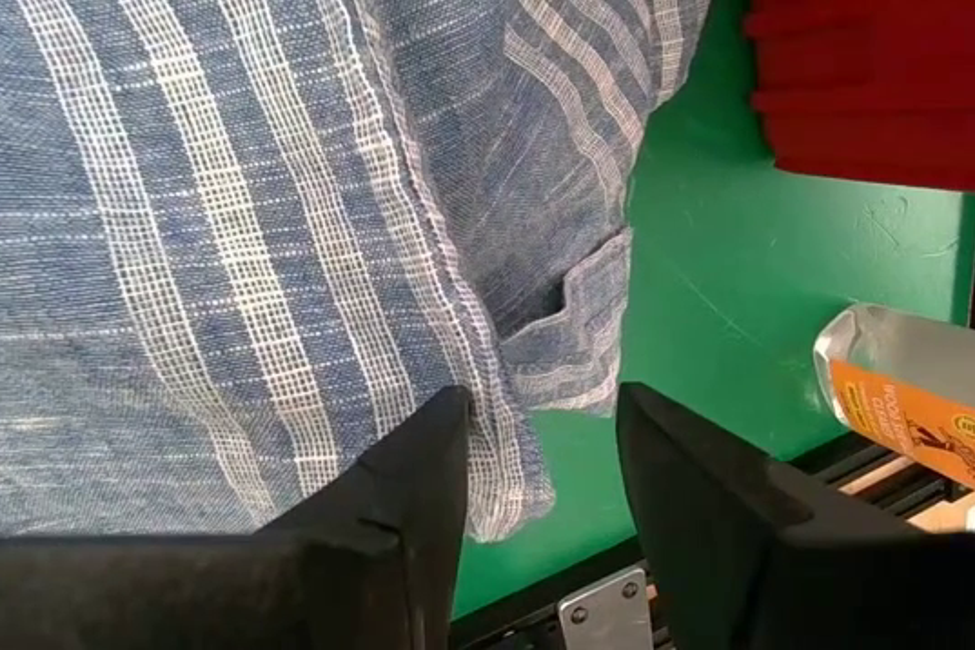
**Approach-axis distance from fingertips to the orange packet at 921,405, please. [cm] Return JSON.**
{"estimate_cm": 16.0}

**How far left/right must the TCP travel to sit in line with the orange packet at 921,405, in cm? Return JSON. Count right as positive.**
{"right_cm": 20.6}

